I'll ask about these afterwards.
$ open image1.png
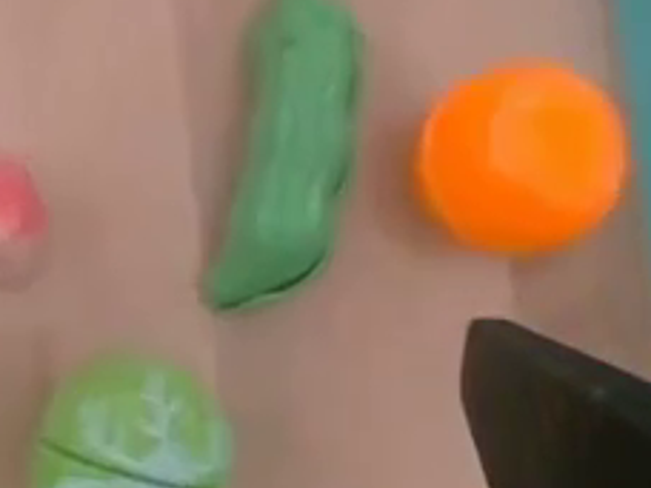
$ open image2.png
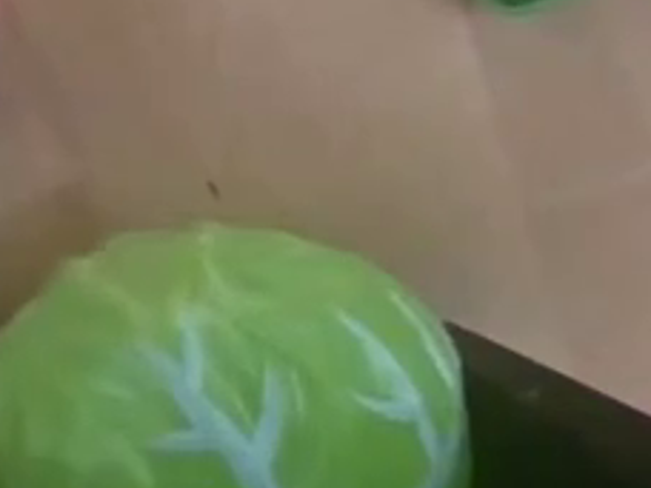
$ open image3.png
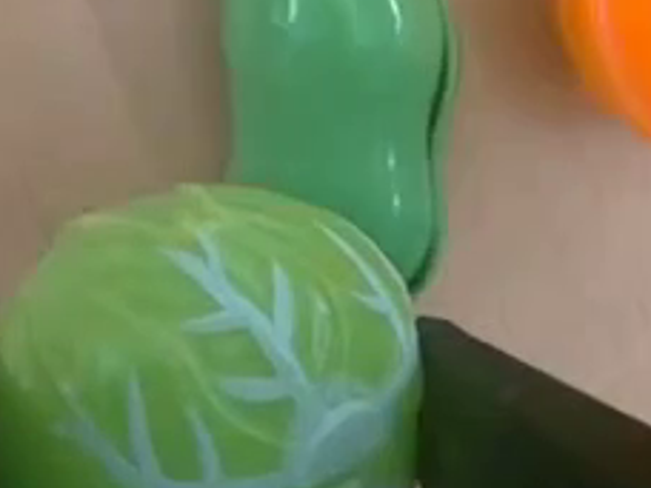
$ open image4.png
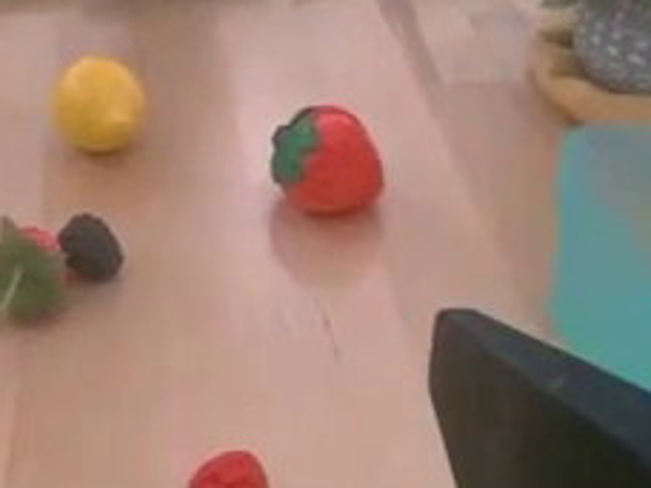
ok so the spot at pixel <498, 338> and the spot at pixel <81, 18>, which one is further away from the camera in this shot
The spot at pixel <81, 18>.
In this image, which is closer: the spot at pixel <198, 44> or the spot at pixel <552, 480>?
The spot at pixel <552, 480>.
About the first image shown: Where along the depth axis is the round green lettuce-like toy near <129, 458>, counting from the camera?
21.2 cm.
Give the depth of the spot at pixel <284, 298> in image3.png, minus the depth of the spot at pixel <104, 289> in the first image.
-16.2 cm.
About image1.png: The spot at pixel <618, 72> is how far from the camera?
31.8 cm.
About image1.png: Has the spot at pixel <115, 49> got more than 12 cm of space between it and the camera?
Yes.
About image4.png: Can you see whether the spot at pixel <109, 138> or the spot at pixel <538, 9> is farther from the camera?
The spot at pixel <538, 9>.
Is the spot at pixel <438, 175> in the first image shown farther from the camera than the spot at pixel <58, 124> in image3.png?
Yes.
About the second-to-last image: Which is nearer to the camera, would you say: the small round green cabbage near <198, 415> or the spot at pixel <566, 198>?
The small round green cabbage near <198, 415>.
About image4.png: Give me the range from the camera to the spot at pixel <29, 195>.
40.1 cm.
